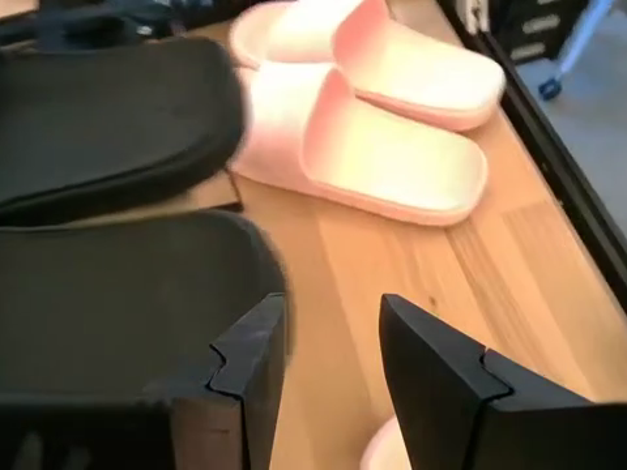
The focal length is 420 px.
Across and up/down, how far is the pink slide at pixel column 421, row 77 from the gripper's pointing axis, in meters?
Move 0.094 m right and 0.063 m up.
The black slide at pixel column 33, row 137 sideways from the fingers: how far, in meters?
It comes to 0.121 m left.
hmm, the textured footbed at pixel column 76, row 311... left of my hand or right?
The textured footbed at pixel column 76, row 311? left.
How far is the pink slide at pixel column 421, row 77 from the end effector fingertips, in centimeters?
approx 30.5 cm
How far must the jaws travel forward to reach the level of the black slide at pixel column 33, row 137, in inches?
I'd say 3.3 in.
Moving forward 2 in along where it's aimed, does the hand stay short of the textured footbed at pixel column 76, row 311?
No.
